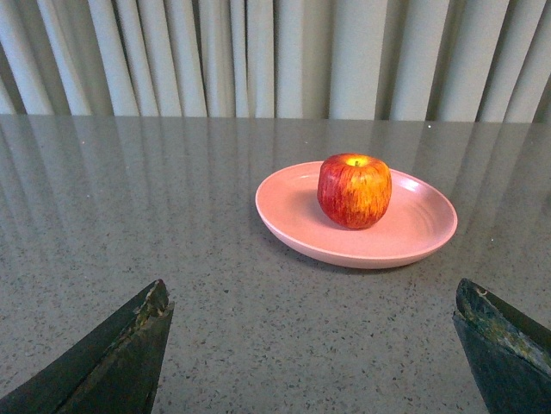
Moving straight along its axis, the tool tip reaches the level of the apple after 186mm.
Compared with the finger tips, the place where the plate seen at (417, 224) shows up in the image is higher.
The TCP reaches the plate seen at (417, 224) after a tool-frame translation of 132mm right, 111mm down and 209mm forward.
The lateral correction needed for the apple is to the right.
